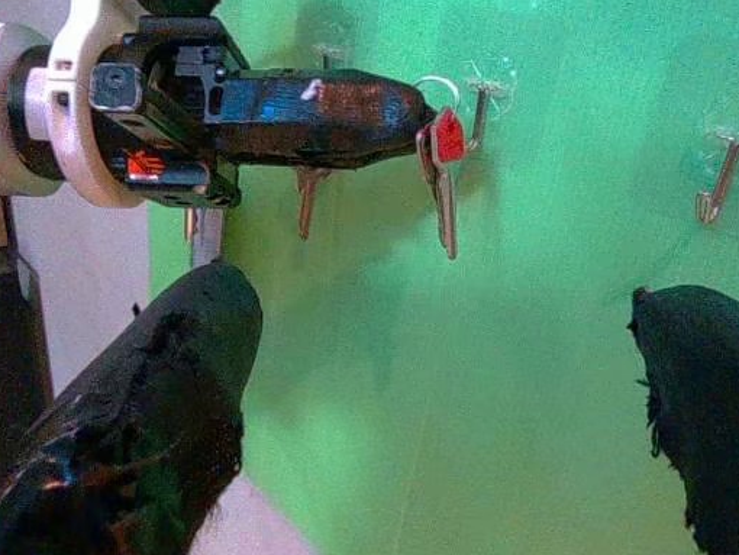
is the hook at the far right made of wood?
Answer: no, it's metal
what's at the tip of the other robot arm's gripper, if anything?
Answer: keys on a ring, one with a red head
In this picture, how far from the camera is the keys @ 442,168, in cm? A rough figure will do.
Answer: about 18 cm
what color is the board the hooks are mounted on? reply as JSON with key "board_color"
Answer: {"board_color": "green"}
